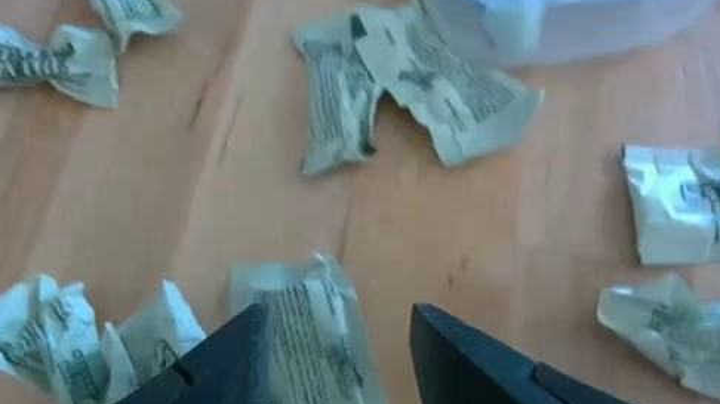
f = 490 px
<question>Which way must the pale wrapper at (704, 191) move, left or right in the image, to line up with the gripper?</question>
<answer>left</answer>
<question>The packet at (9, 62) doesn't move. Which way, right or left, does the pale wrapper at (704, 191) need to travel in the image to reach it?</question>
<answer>left</answer>
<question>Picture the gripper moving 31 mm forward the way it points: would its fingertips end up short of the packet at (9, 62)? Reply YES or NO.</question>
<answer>YES</answer>
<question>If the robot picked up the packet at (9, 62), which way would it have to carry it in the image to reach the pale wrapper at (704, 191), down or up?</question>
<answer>down</answer>
